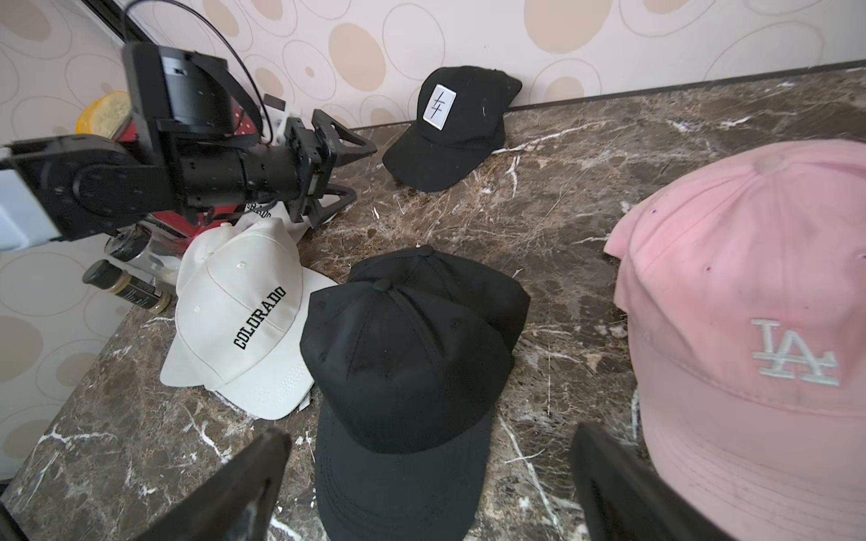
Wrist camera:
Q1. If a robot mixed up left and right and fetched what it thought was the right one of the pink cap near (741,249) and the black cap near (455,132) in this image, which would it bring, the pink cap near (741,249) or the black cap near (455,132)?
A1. the black cap

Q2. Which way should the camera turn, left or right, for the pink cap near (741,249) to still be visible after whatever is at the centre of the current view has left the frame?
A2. right

